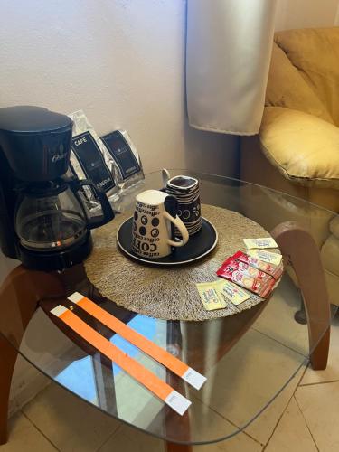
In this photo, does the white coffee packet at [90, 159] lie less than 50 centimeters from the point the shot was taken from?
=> no
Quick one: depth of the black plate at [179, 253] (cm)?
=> 99.1
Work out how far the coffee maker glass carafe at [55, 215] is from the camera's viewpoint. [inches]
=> 39.1
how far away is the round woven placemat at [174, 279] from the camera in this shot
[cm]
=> 94.5
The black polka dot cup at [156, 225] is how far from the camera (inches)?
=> 37.5
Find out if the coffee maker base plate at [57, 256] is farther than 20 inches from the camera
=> yes
